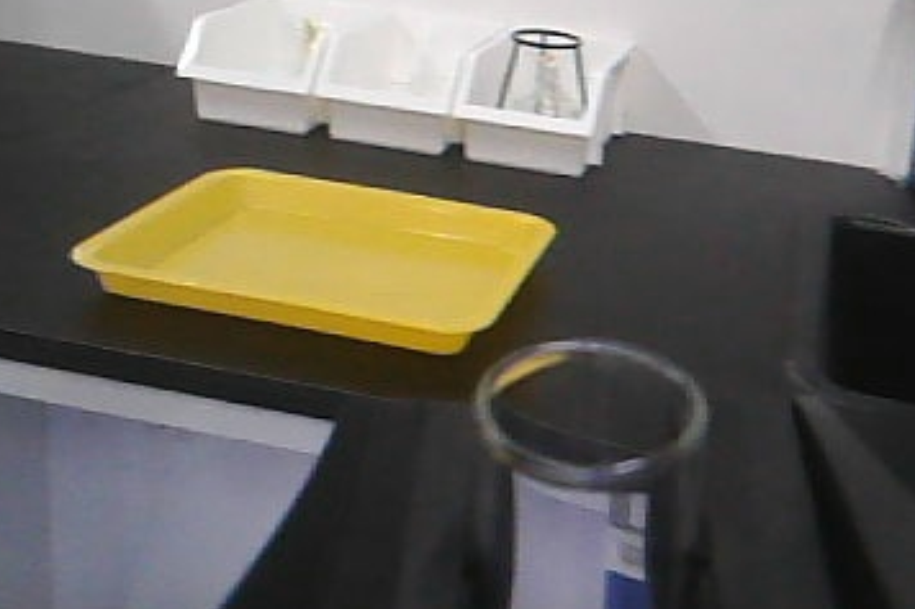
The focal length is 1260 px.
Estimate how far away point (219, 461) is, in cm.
136.2
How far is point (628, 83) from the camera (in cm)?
155.2
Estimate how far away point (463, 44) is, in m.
1.57
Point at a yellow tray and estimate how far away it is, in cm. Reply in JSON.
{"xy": [389, 268], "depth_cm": 108.0}
